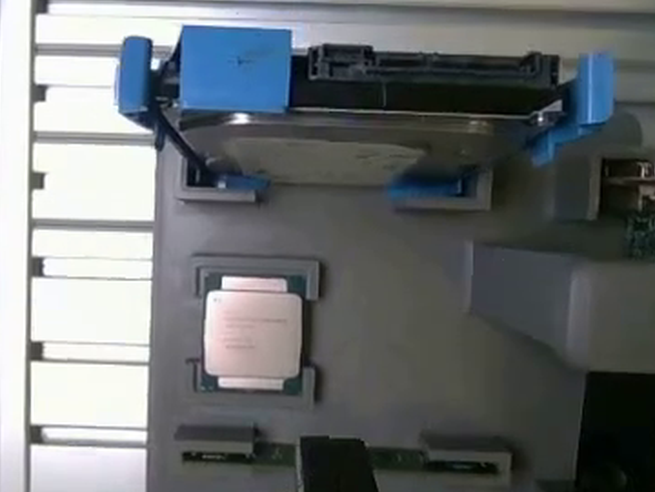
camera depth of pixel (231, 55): 16.7 cm.
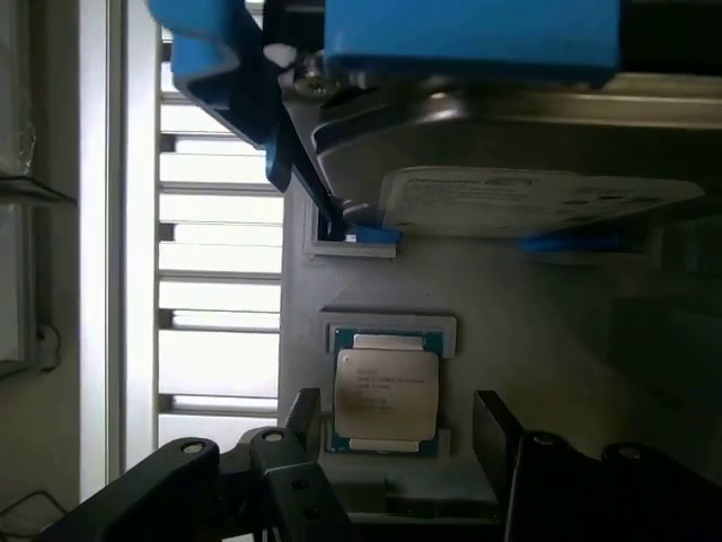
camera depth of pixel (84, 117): 19.9 cm.
